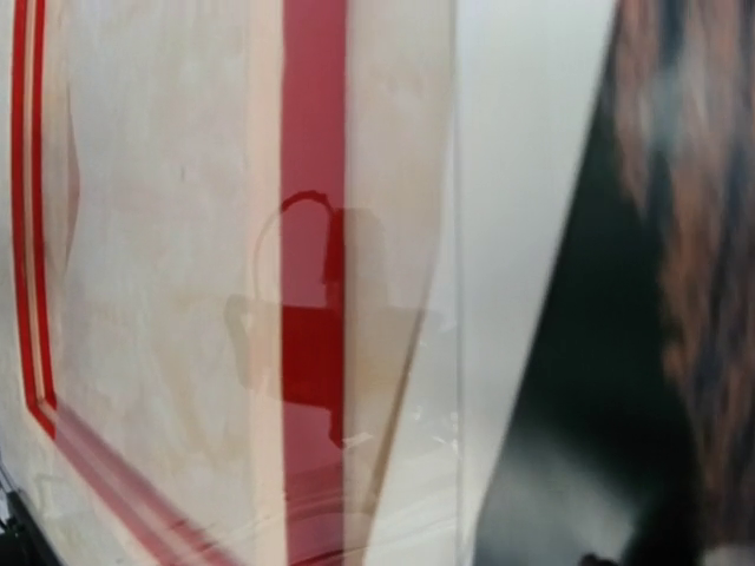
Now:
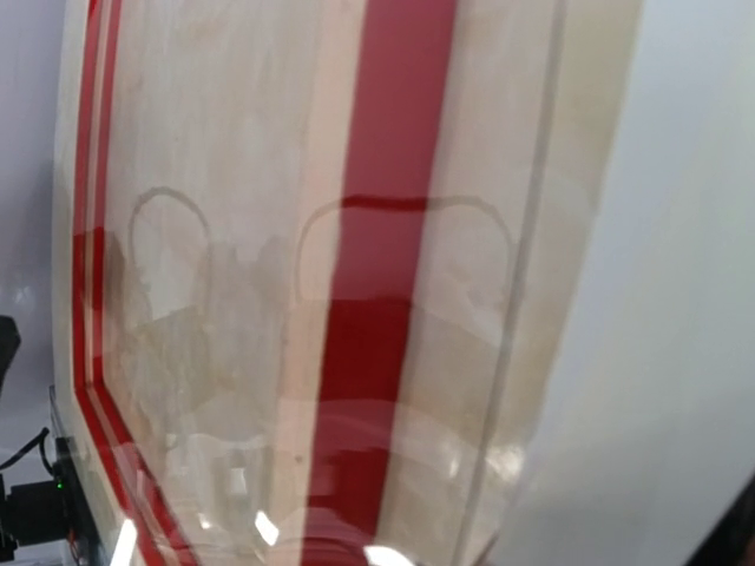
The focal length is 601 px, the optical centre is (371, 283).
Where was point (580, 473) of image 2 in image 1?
[495, 163]
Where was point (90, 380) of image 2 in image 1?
[41, 396]
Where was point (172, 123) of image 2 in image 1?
[109, 102]
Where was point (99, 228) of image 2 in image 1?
[37, 243]
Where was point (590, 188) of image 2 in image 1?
out of view
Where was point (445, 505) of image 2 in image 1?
[399, 263]
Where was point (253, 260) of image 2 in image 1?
[201, 171]
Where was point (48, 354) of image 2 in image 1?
out of view
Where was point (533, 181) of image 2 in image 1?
out of view
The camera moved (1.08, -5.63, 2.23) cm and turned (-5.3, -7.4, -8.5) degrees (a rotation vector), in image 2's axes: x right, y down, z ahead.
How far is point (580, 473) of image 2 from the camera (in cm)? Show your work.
Same point in image 1: (495, 163)
Lens distortion: too large to triangulate
Depth by eye: about 8.4 cm
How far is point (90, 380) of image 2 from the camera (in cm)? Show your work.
Same point in image 1: (41, 396)
Lens distortion: too large to triangulate
Depth by eye: about 39.6 cm
